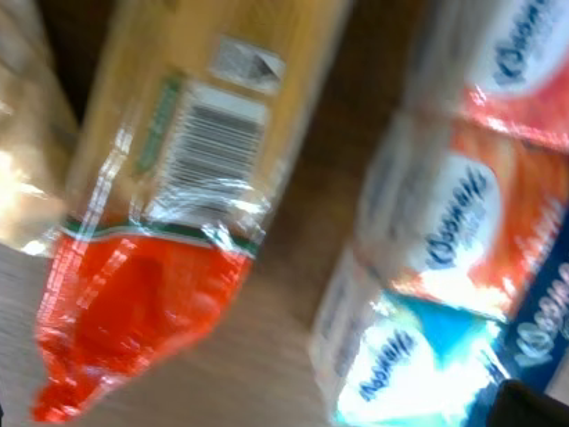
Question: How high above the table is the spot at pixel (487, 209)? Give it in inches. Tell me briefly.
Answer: Measured up from the table, the spot at pixel (487, 209) is at 2.2 inches.

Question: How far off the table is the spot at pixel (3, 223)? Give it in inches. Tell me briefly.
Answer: Measured up from the table, the spot at pixel (3, 223) is at 0.9 inches.

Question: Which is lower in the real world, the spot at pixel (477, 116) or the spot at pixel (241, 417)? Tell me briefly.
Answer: The one that's lower is the spot at pixel (241, 417).

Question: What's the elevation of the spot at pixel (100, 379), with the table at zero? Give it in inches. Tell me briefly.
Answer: Measured up from the table, the spot at pixel (100, 379) is at 2.5 inches.

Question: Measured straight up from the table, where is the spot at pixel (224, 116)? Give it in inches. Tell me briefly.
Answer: Relative to the table, the height of the spot at pixel (224, 116) is 1.6 inches.

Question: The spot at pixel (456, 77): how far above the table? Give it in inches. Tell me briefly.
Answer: Relative to the table, the height of the spot at pixel (456, 77) is 2.0 inches.

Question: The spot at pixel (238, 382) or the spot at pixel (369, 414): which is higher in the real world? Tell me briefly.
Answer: The one that's higher is the spot at pixel (369, 414).

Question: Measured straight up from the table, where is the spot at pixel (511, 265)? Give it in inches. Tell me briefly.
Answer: Relative to the table, the height of the spot at pixel (511, 265) is 2.2 inches.

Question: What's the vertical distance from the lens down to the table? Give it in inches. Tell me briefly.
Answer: The camera is 7.2 inches above the table.

